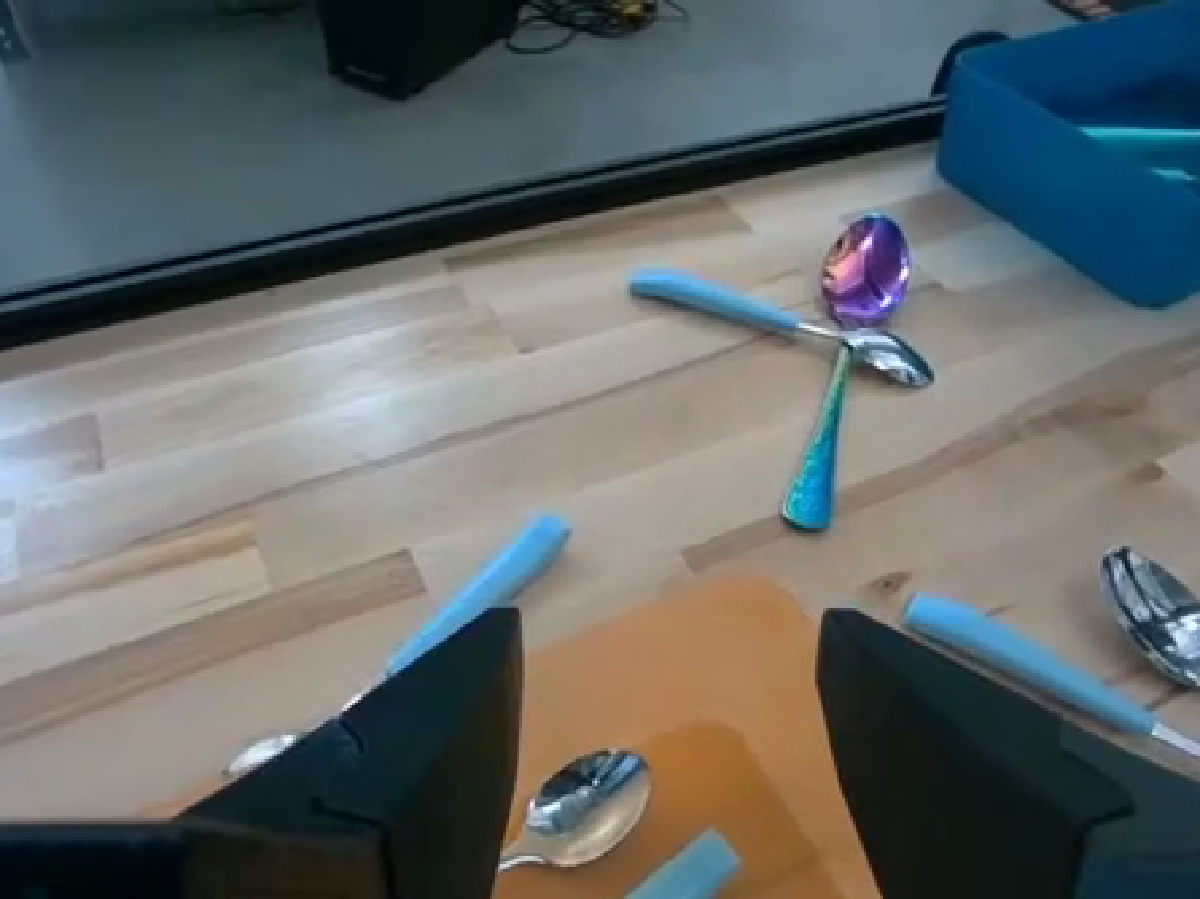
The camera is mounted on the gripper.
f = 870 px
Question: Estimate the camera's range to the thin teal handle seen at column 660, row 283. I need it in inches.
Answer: 17.5 inches

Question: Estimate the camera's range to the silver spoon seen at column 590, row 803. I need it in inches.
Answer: 10.4 inches

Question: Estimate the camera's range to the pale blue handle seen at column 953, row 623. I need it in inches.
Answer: 12.5 inches

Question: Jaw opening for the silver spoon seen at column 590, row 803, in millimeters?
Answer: 27 millimeters

